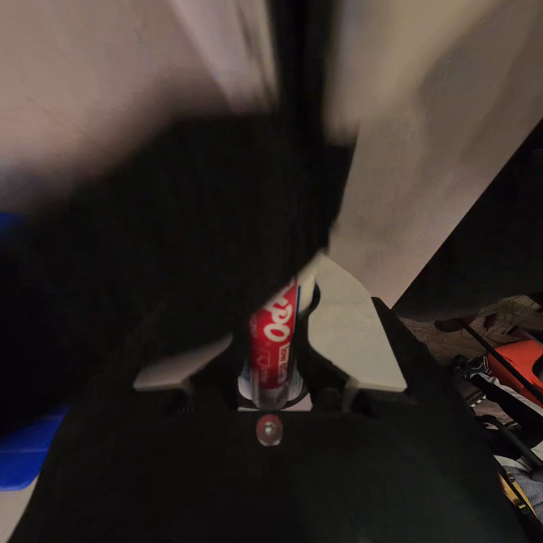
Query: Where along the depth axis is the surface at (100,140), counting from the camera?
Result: Around 150 millimetres.
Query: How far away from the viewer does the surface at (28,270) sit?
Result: Around 174 millimetres.
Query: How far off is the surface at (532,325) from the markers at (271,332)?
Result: Around 2233 millimetres.
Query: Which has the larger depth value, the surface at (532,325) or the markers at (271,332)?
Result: The surface at (532,325).
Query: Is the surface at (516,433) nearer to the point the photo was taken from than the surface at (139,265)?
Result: No.
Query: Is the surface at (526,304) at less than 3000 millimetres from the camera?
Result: Yes.
